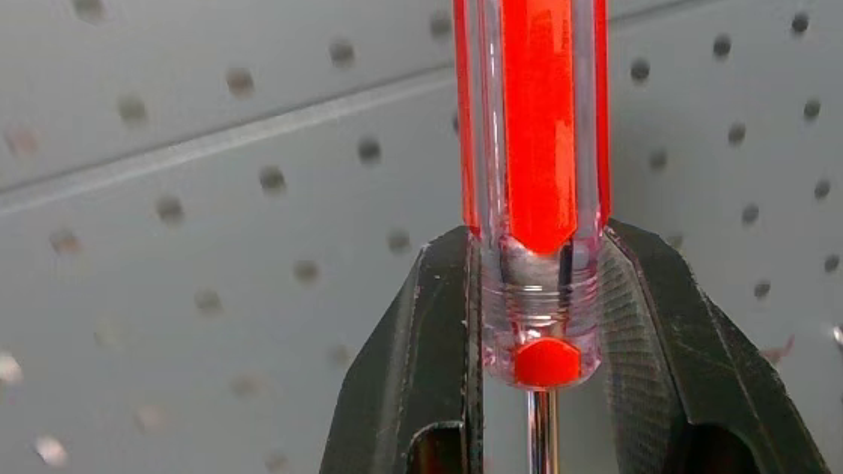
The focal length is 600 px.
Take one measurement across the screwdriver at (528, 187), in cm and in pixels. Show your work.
Physical size ≈ 2.3 cm
Edges: (462, 189), (608, 185)
Size in pixels = √((608 − 462)² + (189 − 185)²) = 146 px
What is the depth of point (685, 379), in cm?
6.3
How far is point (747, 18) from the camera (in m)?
0.162
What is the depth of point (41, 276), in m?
0.142
